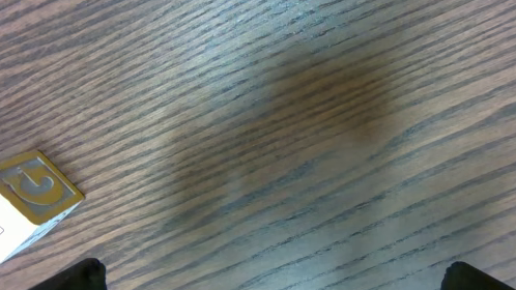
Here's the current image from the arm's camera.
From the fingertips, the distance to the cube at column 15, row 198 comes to 10.4 cm.
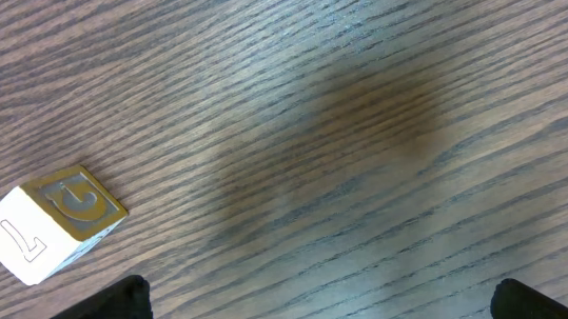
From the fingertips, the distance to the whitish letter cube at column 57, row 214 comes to 10.4 cm.
